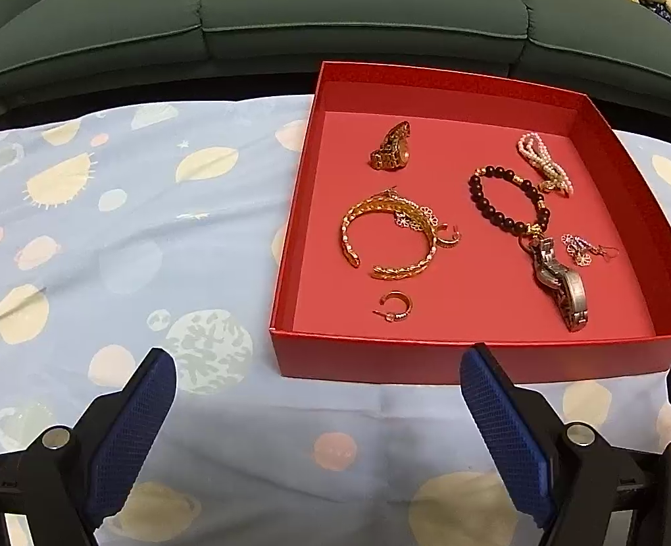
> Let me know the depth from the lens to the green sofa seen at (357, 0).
Around 0.679 m.
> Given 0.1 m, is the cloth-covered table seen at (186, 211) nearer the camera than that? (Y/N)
N
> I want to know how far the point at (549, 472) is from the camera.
Approximately 0.066 m.
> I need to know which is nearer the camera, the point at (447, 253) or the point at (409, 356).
The point at (409, 356), it seems.
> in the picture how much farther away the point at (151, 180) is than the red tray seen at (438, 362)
The point at (151, 180) is 0.108 m farther back.
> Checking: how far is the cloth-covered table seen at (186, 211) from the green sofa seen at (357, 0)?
Looks like 0.665 m.
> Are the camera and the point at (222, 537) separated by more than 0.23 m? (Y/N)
N
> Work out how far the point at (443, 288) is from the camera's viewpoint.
The point at (443, 288) sits about 0.230 m away.
